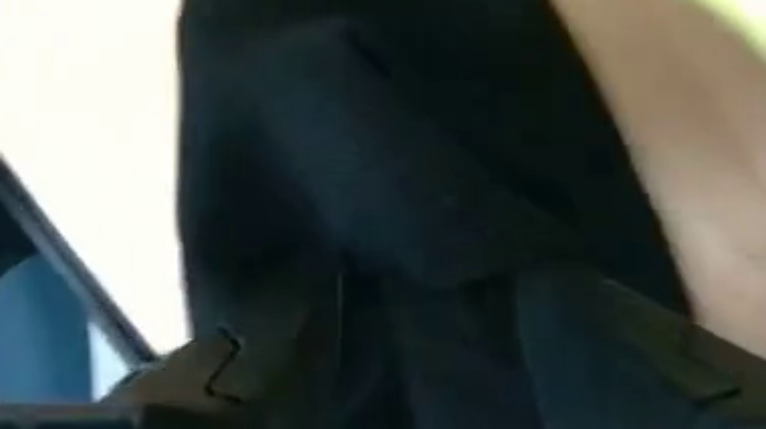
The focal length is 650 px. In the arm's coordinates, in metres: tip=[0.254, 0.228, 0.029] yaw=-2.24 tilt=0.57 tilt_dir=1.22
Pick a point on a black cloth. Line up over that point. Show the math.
Black cloth: pixel (420, 335)
Going straight down, the gripper lands at: (422, 267)
Offset right in the image ≈ 0.003 m
Offset up in the image ≈ -0.010 m
Image right, in the arm's axes = (cos(yaw), sin(yaw)) = (cos(-2.24), sin(-2.24)) = (-0.620, -0.784)
Image up, in the arm's axes = (-sin(yaw), cos(yaw)) = (0.784, -0.620)
Move = offset right × image right + offset up × image up = 0.003 × (-0.620, -0.784) + (-0.010) × (0.784, -0.620) = (-0.010, 0.004) m
Target = tip + move = (0.254, 0.228) + (-0.010, 0.004) = (0.244, 0.232) m
Length of the move = √((-0.010)² + 0.004²) = 0.011 m
Lined up to begin with (within 0.02 m)? 0.011 < 0.02, so yes
